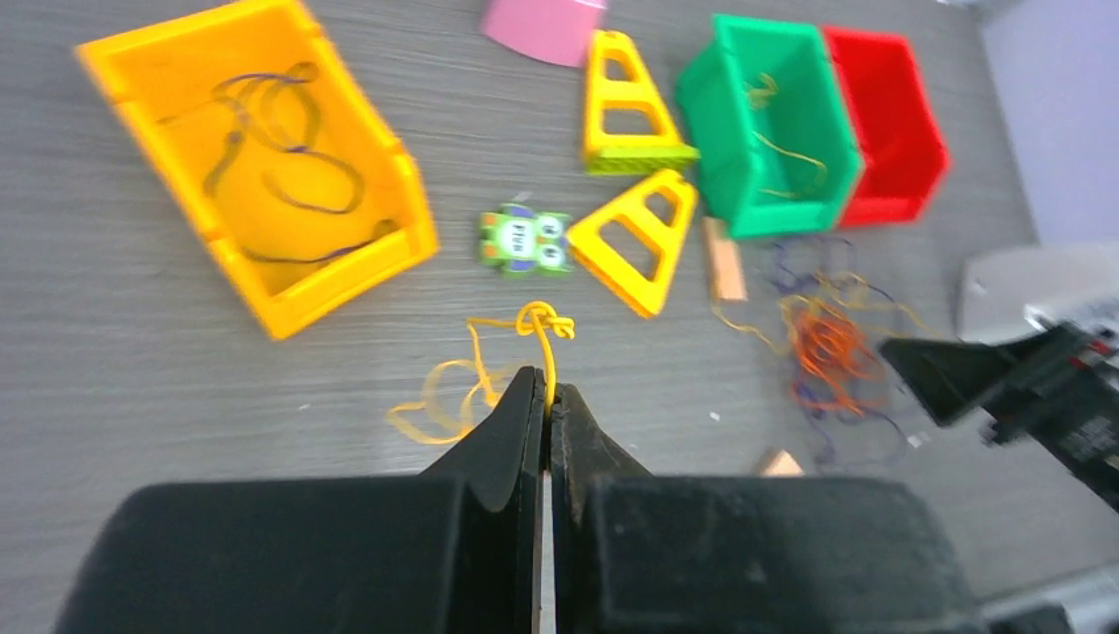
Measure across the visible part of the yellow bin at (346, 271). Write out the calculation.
Real span ≈ 12.1 cm
Edges: (180, 202), (354, 83)
Apparent span = √((354 - 180)² + (202 - 83)²) = 211 px
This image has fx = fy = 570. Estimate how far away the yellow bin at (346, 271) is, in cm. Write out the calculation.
Depth = focal length × real span / apparent span = 570 × 12.1 / 211 = 32.7 cm
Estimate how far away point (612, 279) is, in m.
0.454
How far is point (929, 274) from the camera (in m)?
0.612
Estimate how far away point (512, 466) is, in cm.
8.3
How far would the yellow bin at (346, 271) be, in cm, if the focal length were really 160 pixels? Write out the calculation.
Depth = focal length × real span / apparent span = 160 × 12.1 / 211 = 9.2 cm
